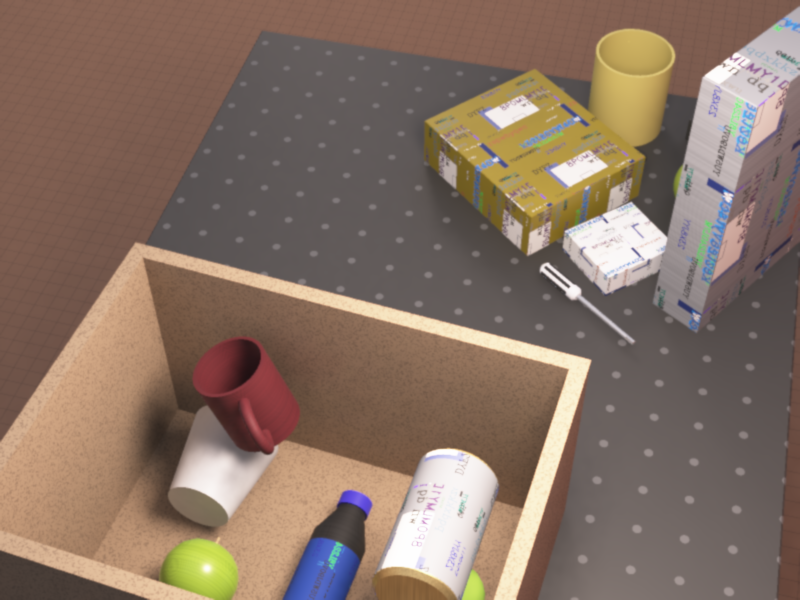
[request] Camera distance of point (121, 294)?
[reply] 1037 mm
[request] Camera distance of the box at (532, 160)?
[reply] 1372 mm
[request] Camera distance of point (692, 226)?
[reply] 1201 mm
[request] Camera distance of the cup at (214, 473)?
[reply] 1087 mm
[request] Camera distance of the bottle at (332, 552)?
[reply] 1060 mm
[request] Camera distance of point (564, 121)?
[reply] 1415 mm
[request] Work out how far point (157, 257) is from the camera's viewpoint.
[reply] 1059 mm
